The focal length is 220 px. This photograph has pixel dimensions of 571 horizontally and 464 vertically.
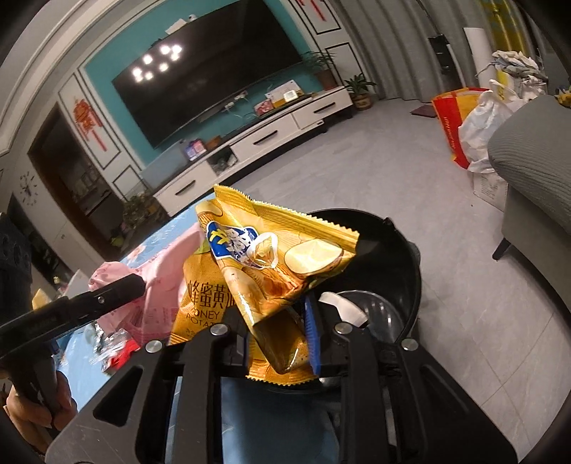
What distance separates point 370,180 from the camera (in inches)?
39.90

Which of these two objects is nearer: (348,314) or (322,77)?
(348,314)

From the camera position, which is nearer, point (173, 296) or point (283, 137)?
point (173, 296)

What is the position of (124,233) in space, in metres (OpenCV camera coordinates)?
(-2.606, 0.023, 2.945)

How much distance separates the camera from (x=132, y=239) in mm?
1702

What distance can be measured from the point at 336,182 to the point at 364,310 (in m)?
0.917

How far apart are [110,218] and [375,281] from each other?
3806 mm

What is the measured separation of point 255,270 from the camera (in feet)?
0.339

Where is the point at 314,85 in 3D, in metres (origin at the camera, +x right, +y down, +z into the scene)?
(0.321, -1.461, 1.825)

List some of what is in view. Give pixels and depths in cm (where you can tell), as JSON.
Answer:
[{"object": "white paper cup", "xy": [343, 305]}, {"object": "black bin", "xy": [396, 257], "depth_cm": 21.6}, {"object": "pink wrapper", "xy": [157, 282], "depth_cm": 13.9}, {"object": "yellow honey potato chip bag", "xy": [264, 264], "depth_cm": 10.5}]

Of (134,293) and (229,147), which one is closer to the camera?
(134,293)

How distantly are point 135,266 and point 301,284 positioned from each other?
1.961 ft

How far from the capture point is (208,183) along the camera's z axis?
5.960 feet

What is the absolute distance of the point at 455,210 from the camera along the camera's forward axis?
626 mm

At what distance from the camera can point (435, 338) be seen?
1.319 feet

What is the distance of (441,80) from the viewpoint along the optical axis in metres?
1.107

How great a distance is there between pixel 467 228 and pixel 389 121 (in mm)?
1279

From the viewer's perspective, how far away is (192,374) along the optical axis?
52 mm
